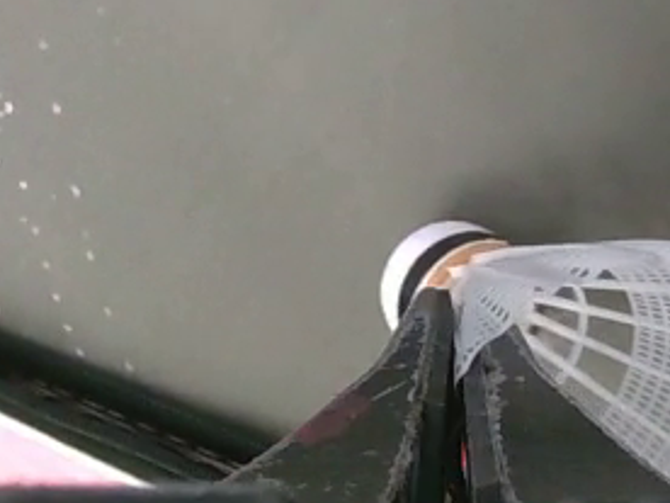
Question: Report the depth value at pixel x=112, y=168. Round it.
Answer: Its depth is about 24 centimetres.

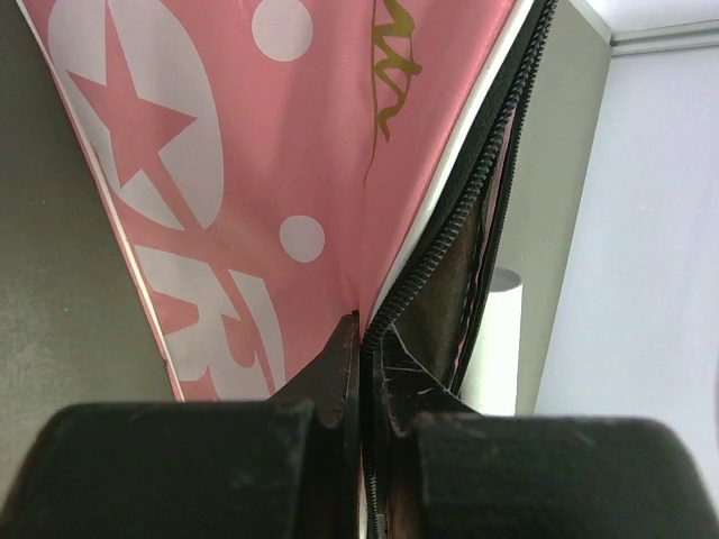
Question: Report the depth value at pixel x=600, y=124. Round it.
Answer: Its depth is about 72 centimetres.

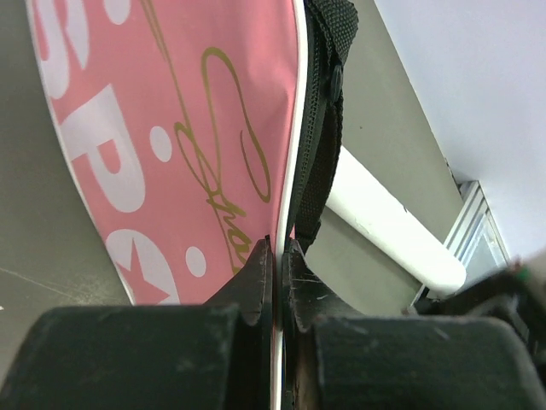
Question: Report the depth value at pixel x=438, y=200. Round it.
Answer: Its depth is about 60 centimetres.

